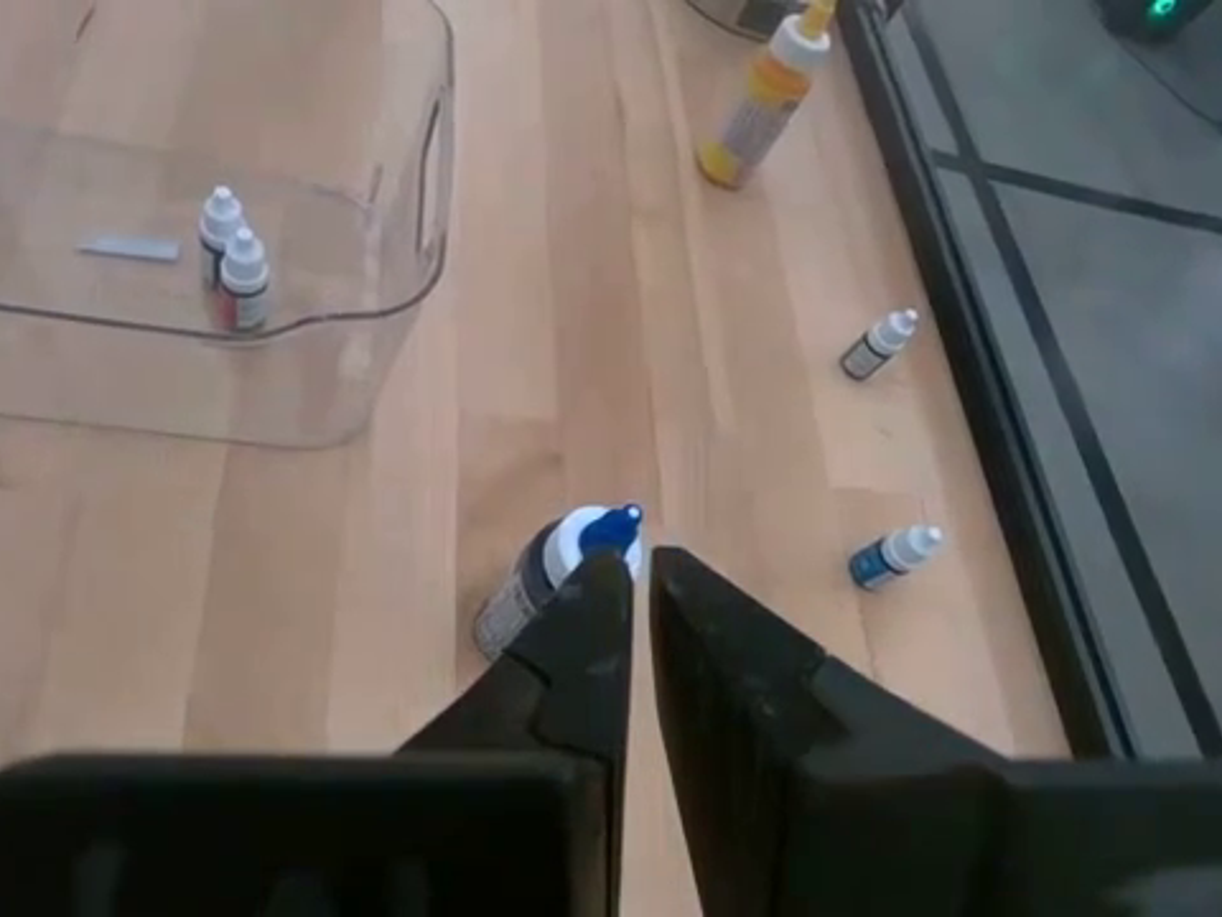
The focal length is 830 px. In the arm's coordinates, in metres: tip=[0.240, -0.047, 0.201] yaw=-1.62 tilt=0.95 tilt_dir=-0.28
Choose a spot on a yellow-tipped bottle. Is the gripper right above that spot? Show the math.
Yellow-tipped bottle: pixel (734, 151)
Spot straight below the gripper: (391, 818)
Gap right in the image ≈ 0.153 m
Gap up in the image ≈ 0.354 m
Image right, in the arm's axes = (cos(yaw), sin(yaw)) = (cos(-1.62), sin(-1.62)) = (-0.049, -0.999)
Image up, in the arm's axes = (-sin(yaw), cos(yaw)) = (0.999, -0.049)
Move = gap right · image right + gap up · image up = 0.153 · (-0.049, -0.999) + 0.354 · (0.999, -0.049) = (0.346, -0.170) m
Goal = tip + move = (0.240, -0.047) + (0.346, -0.170) = (0.586, -0.217) m
Distance to move = √(0.346² + (-0.170)²) = 0.386 m
Lined up (within 0.02 m)? 0.386 ≥ 0.02, so no
